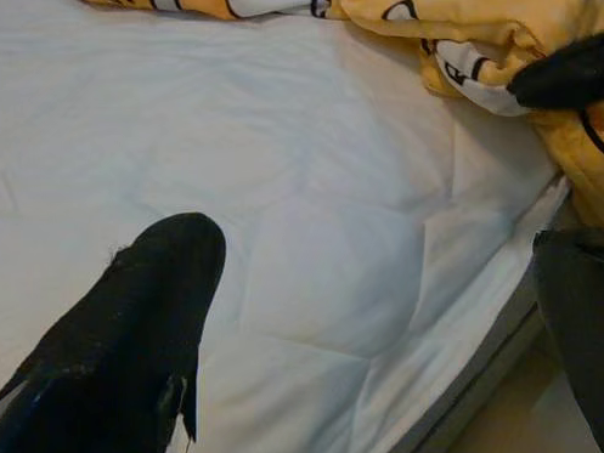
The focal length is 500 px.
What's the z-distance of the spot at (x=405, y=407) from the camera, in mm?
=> 332 mm.
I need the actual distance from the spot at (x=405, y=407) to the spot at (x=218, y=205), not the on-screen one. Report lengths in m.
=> The distance is about 0.190 m.
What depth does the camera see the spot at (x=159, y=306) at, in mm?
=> Estimated at 74 mm.
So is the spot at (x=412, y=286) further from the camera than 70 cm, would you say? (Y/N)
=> N
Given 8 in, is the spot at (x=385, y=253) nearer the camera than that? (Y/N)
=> N
